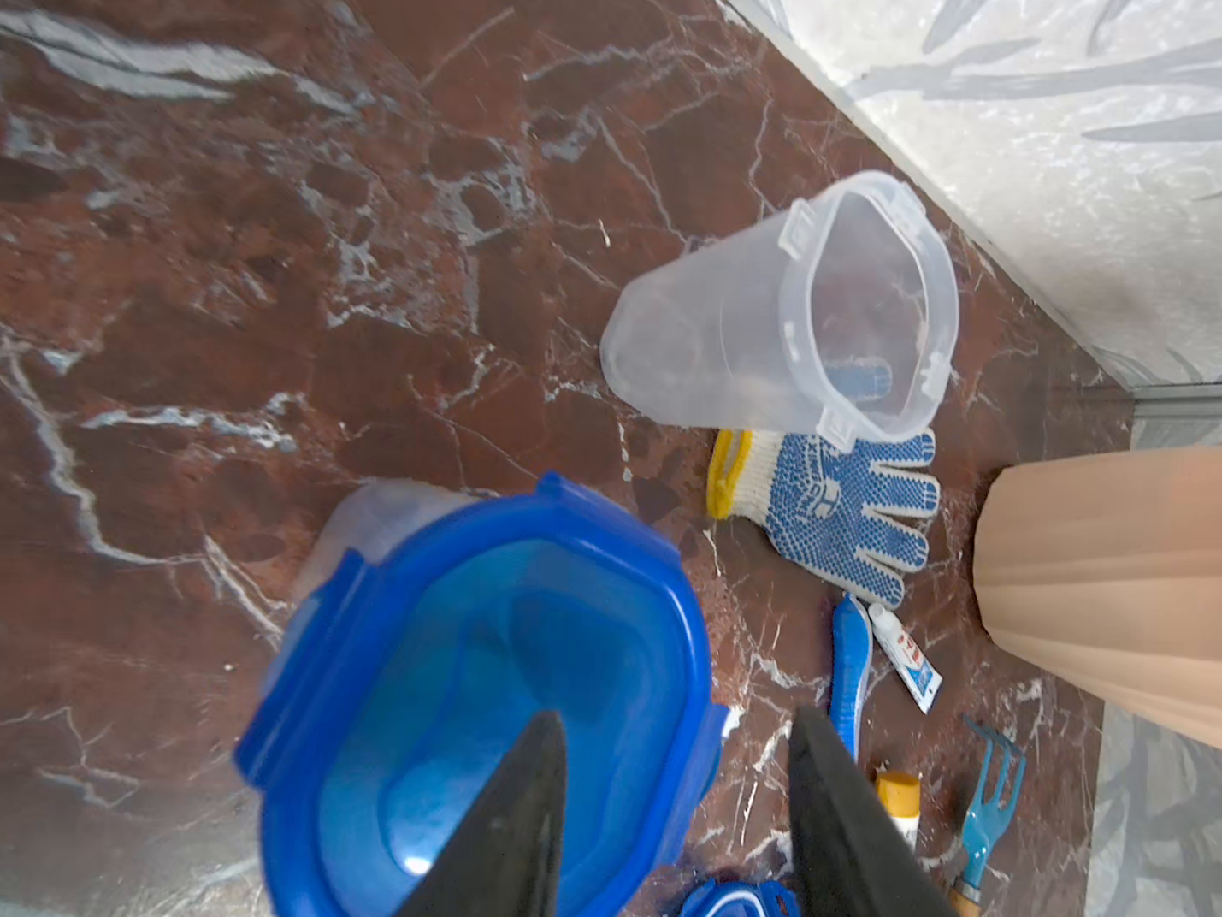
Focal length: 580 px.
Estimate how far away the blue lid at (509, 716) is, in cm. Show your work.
Actual span ≈ 8.5 cm
Opposite edges: (250, 782), (709, 666)
Span in the image = √((709 - 250)² + (782 - 666)²) = 473 px
Depth = focal length × actual span / span in the image = 580 × 8.5 / 473 = 10.4 cm
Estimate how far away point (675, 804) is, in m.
0.128
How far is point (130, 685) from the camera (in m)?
0.184
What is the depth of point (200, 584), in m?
0.195
